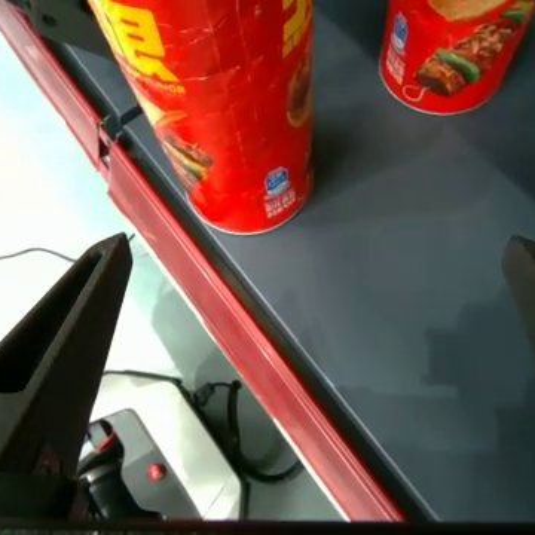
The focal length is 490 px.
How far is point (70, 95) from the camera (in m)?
0.287
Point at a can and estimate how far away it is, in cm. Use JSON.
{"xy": [452, 37], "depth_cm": 21.4}
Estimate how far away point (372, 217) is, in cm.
24.2
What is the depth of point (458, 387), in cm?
21.2
